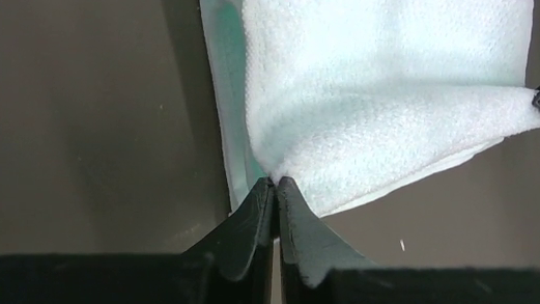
Align with the towel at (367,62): left or right?
Options: right | left
Answer:
right
How deep is the towel relative to the fingertips, in the gripper's pointing direction?
Options: 73 mm | 47 mm | 31 mm
Answer:
73 mm
